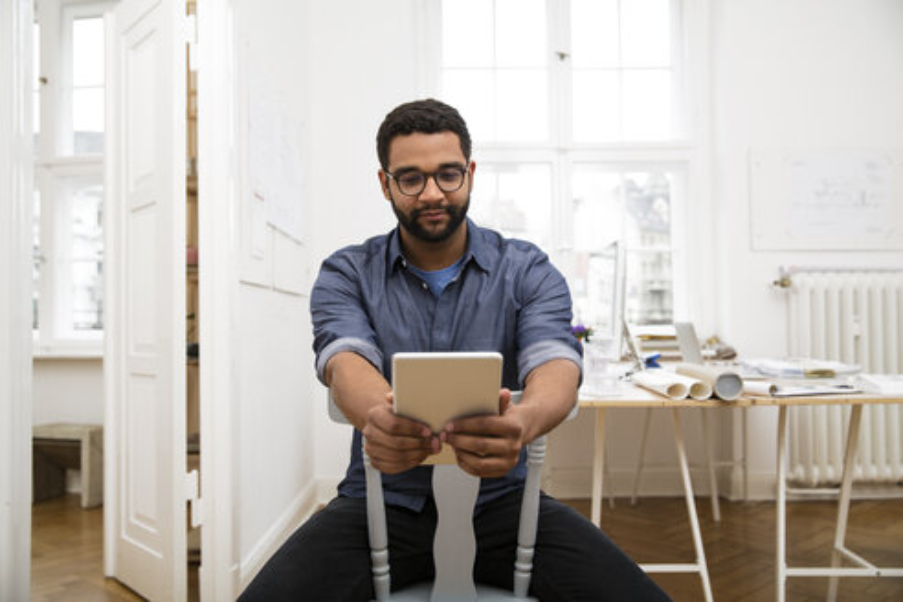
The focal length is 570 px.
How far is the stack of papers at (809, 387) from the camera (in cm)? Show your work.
Opposite edges: (743, 388), (861, 391)
Physical size ≈ 36.5 cm
Apparent size = √((861 − 743)² + (391 − 388)²) = 118 px
Distance from the camera = focal length × physical size / apparent size = 570 × 36.5 / 118 = 176.3 cm
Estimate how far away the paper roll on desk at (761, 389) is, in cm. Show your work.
Opposite edges: (743, 387), (775, 388)
Physical size ≈ 9.9 cm
Apparent size = √((775 − 743)² + (388 − 387)²) = 32 px
Distance from the camera = focal length × physical size / apparent size = 570 × 9.9 / 32 = 176.3 cm
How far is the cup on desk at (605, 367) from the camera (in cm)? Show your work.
Opposite edges: (603, 338), (603, 397)
Physical size ≈ 19.0 cm
Apparent size = 397 − 338 = 59 px
Distance from the camera = focal length × physical size / apparent size = 570 × 19.0 / 59 = 183.6 cm
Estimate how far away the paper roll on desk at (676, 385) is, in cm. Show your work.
Opposite edges: (632, 374), (709, 397)
Physical size ≈ 24.4 cm
Apparent size = √((709 − 632)² + (397 − 374)²) = 80 px
Distance from the camera = focal length × physical size / apparent size = 570 × 24.4 / 80 = 173.8 cm
